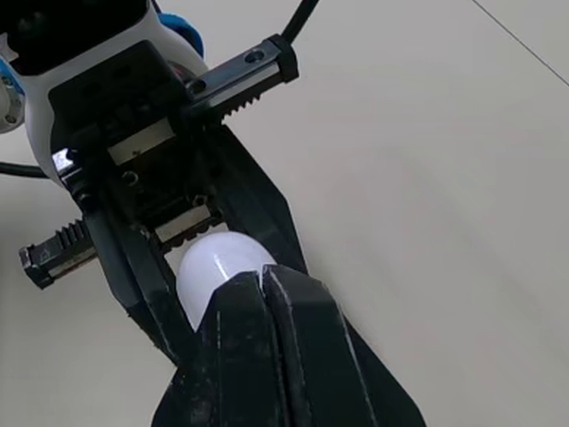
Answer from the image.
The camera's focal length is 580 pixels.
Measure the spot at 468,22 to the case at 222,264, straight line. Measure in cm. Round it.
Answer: 34 cm
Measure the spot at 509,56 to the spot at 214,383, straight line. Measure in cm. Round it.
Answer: 35 cm
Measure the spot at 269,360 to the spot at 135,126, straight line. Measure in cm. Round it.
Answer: 10 cm
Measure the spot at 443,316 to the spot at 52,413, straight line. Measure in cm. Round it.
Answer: 18 cm
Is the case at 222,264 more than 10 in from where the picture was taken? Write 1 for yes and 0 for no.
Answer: 0
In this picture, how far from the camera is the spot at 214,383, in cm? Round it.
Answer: 6 cm
